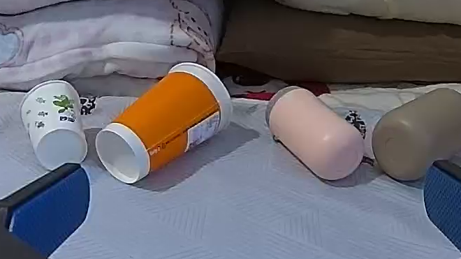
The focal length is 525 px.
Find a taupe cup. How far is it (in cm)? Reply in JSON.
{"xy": [423, 132], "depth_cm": 46.7}
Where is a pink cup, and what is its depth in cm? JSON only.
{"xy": [315, 132], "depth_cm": 49.2}
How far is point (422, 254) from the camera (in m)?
0.392
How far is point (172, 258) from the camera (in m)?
0.379
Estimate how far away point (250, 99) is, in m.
0.657
